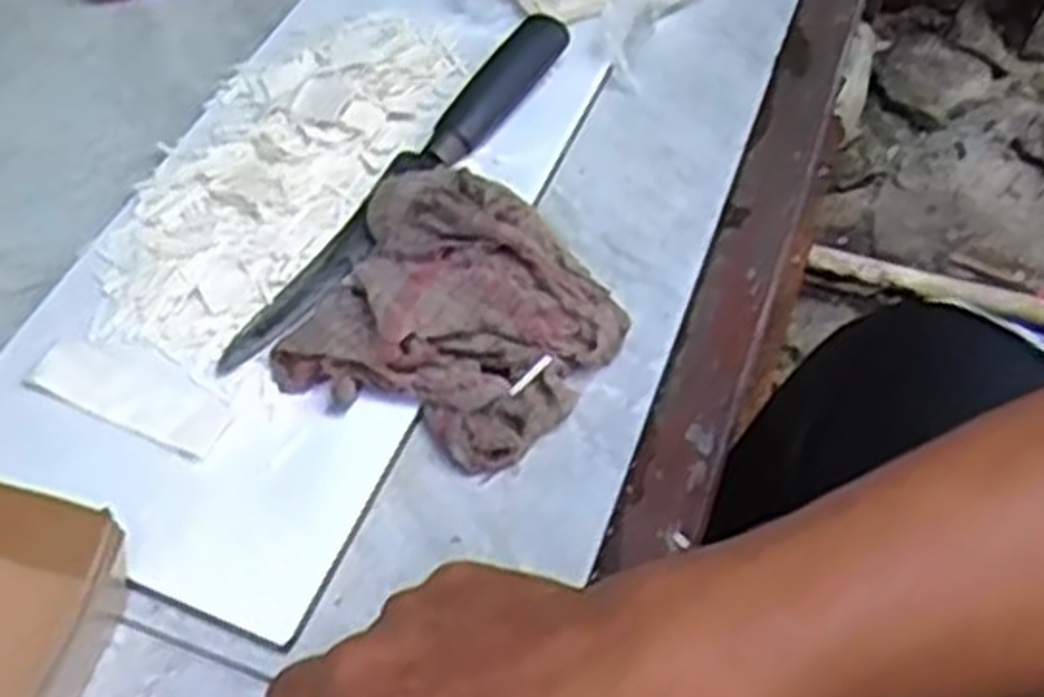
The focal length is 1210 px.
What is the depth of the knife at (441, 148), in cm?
57.8
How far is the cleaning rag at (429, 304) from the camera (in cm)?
52.3
